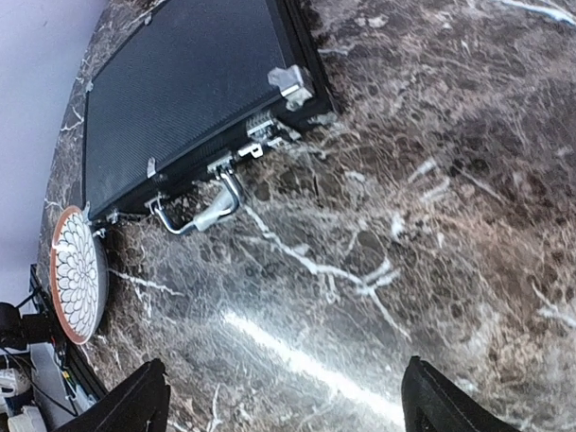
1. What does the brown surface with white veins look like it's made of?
Marble or similar stone
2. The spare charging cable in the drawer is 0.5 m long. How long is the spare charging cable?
0.5 m
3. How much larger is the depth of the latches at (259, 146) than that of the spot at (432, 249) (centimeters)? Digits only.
5
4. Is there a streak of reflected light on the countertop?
Yes, there is
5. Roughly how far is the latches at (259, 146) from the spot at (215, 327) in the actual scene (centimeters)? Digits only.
17
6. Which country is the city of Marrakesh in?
Morocco
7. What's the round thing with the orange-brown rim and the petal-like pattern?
A patterned bowl or dish
